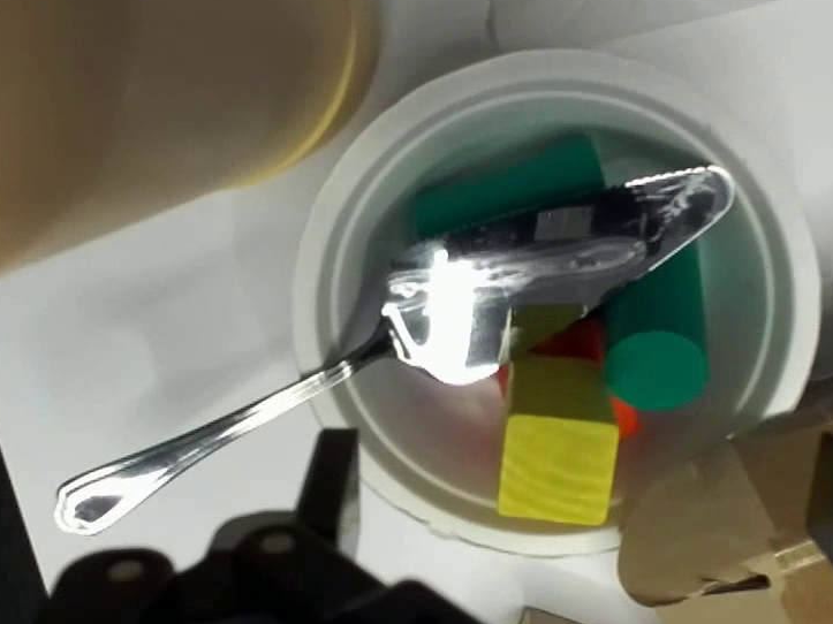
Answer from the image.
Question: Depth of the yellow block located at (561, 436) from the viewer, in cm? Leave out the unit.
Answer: 21.7

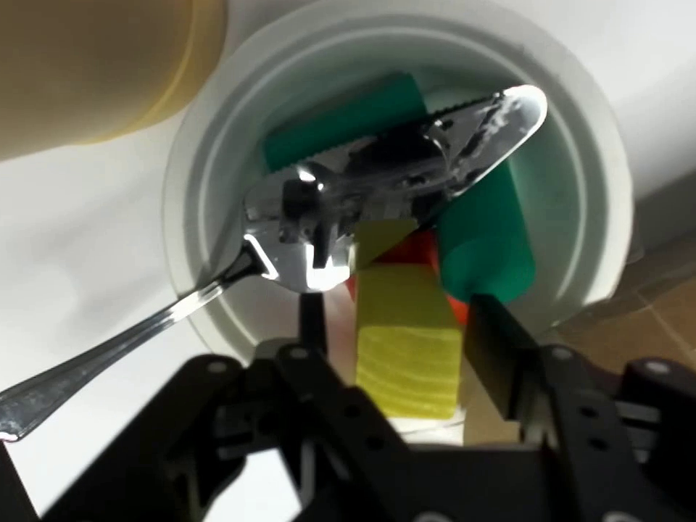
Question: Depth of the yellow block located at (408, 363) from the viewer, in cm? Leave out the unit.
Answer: 14.9

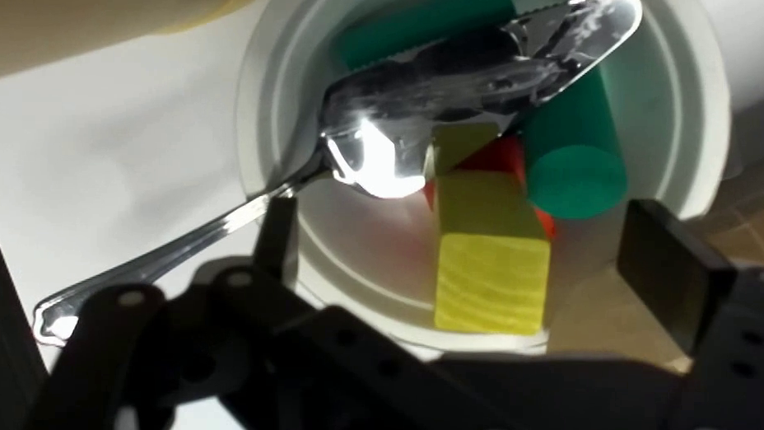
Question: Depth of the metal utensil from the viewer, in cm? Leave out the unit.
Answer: 19.4

